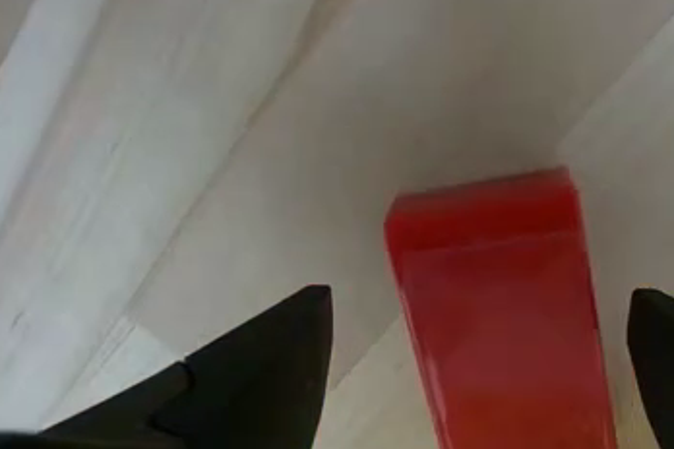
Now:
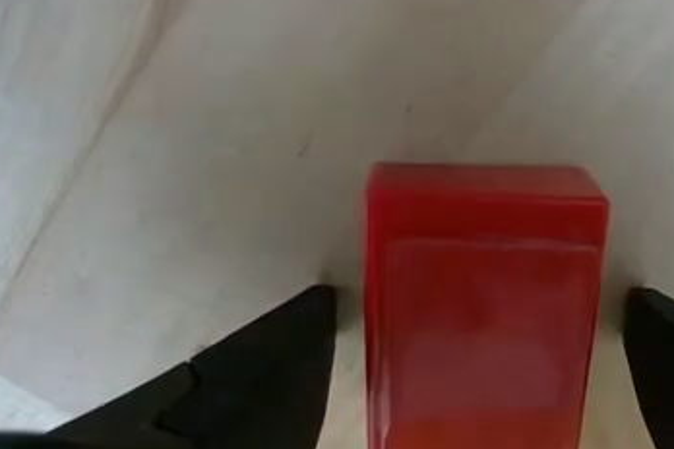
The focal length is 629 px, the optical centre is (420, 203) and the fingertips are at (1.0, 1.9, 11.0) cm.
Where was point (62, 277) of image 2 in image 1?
[204, 249]
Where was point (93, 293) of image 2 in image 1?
[226, 264]
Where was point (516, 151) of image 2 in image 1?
[590, 158]
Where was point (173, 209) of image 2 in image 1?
[295, 199]
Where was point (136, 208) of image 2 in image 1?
[266, 197]
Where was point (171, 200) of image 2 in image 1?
[295, 191]
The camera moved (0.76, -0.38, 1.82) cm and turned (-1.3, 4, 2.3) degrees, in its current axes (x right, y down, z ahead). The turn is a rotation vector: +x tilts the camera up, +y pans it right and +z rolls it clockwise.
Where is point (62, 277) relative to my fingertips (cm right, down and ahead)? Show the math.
Match in image 1: (204, 249)
Lens distortion: small
Without the rotation = (204, 249) rotated by (1.3, -4, -2.3) degrees = (156, 245)
Shift in x = 156 - 62 = 94 px
Pixels from centre = 156 - 420 = -264 px
Depth = (focal length * move right - pixels from centre * move ahead) / shift = (629 * 0.76 - (-264) * 1.82) / 94 = (478.04 - (-480.48)) / 94 = 958.52 / 94 = 10.2 cm
Right of the camera = (x - centre x) * depth / focal length = (62 - 420) * 10.2 / 629 = -5.8 cm
Down from the camera = (y - centre y) * depth / focal length = (277 - 203) * 10.2 / 629 = 1.2 cm
Offset = (right, down, depth) - fingertips = (-5.8, 1.2, 10.2) - (1.0, 1.9, 11.0) = (-6.8, -0.7, -0.8) cm
Between the fingers? no
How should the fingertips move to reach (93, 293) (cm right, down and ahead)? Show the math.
Match in image 1: (226, 264)
Lens distortion: small
Without the rotation = (226, 264) rotated by (1.3, -4, -2.3) degrees = (180, 260)
Shift in x = 180 - 93 = 87 px
Pixels from centre = 180 - 420 = -240 px
Depth = (focal length * move right - pixels from centre * move ahead) / shift = (629 * 0.76 - (-240) * 1.82) / 87 = (478.04 - (-436.8)) / 87 = 914.84 / 87 = 10.5 cm
Right of the camera = (x - centre x) * depth / focal length = (93 - 420) * 10.5 / 629 = -5.5 cm
Down from the camera = (y - centre y) * depth / focal length = (293 - 203) * 10.5 / 629 = 1.5 cm
Offset = (right, down, depth) - fingertips = (-5.5, 1.5, 10.5) - (1.0, 1.9, 11.0) = (-6.5, -0.4, -0.5) cm
Between the fingers? no
